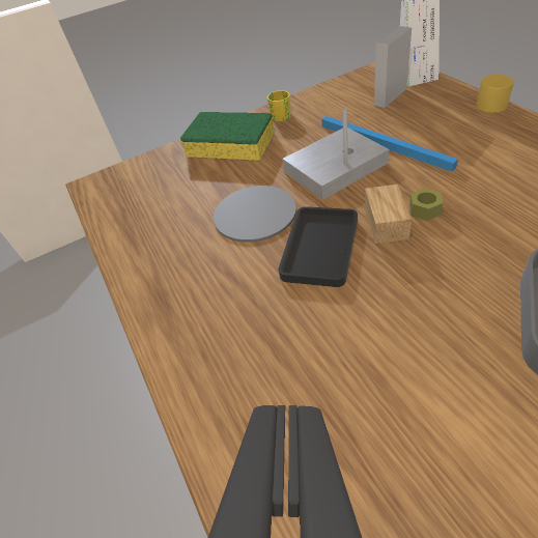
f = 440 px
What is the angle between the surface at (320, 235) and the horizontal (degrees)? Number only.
0
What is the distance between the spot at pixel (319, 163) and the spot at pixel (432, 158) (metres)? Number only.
0.139
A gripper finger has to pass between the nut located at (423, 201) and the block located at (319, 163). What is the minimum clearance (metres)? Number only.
0.077
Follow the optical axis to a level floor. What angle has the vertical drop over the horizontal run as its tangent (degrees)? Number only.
46
